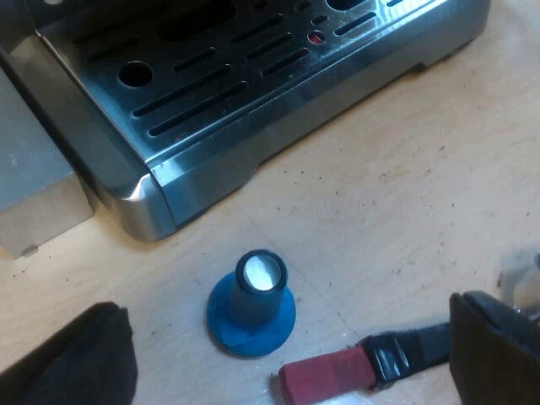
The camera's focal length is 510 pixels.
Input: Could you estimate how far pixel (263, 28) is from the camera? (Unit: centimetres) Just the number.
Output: 32.7
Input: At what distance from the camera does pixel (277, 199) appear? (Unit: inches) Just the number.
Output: 13.2
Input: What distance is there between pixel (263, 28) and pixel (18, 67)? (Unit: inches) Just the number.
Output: 5.8
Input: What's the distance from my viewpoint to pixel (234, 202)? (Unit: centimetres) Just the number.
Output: 33.1
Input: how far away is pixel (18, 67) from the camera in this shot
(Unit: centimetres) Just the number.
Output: 29.9
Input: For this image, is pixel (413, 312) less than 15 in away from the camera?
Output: yes
